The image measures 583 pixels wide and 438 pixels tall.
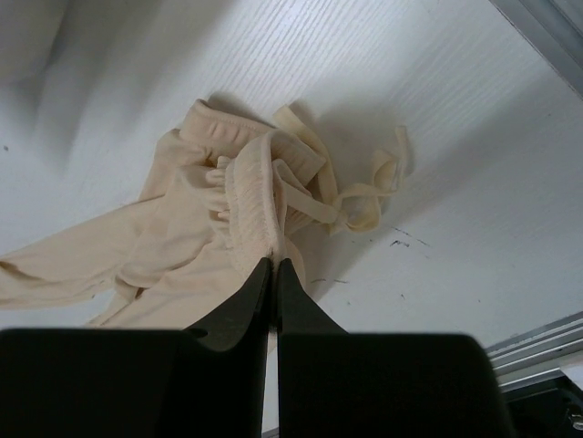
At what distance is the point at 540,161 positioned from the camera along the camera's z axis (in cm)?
22.0

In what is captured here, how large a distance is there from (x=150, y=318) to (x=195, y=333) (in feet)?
1.362

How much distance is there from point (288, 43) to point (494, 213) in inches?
7.19

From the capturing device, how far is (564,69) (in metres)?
0.196

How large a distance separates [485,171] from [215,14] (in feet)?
0.689

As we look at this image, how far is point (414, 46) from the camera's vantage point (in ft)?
0.694

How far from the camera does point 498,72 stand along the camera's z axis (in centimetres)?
20.4

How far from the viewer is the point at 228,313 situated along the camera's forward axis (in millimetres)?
87

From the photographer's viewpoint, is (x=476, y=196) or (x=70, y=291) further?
(x=70, y=291)

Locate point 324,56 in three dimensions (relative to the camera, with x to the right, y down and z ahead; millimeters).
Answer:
(21, -110, 231)

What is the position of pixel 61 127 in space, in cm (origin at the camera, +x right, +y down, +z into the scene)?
(-22.5, -9.5, 34.5)

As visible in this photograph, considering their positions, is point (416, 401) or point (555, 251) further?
point (555, 251)

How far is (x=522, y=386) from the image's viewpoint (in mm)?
321

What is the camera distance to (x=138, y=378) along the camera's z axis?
1.21 inches

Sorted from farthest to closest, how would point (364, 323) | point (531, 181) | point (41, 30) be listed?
1. point (364, 323)
2. point (41, 30)
3. point (531, 181)

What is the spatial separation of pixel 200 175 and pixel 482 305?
0.253m

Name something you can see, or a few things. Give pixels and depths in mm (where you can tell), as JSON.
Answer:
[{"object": "ribbed waistband", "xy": [250, 192]}, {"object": "drawstring", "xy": [364, 195], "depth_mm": 268}]

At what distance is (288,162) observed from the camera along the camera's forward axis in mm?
256
